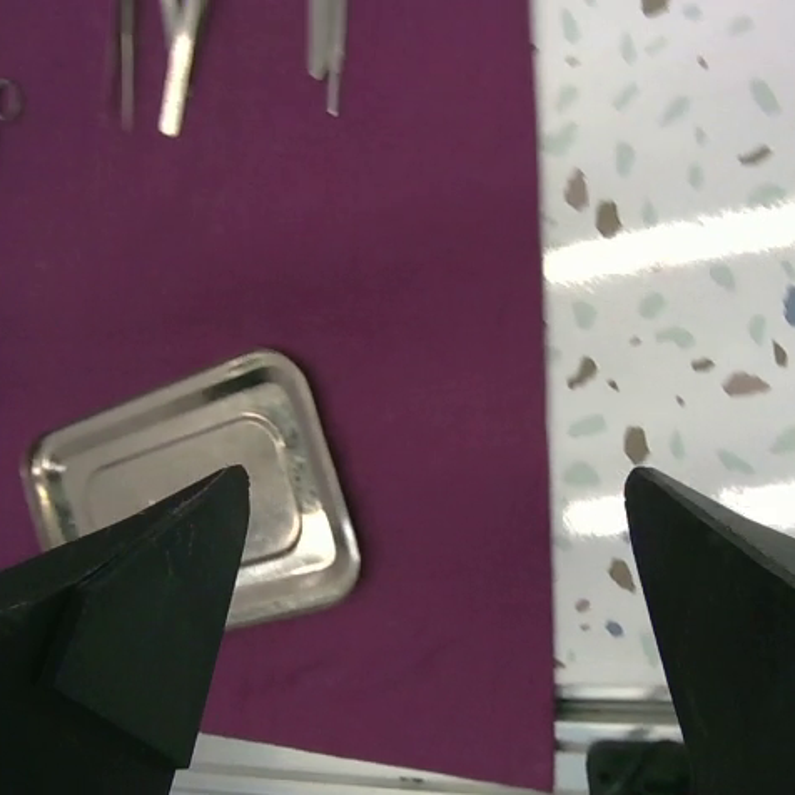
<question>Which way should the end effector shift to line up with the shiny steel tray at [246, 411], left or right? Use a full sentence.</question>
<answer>Measured against the claw, the shiny steel tray lies left.</answer>
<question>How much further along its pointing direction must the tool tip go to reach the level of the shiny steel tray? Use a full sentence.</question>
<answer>Depth-wise, along the approach, the shiny steel tray lies in front of the fingers by 18.2 cm.</answer>
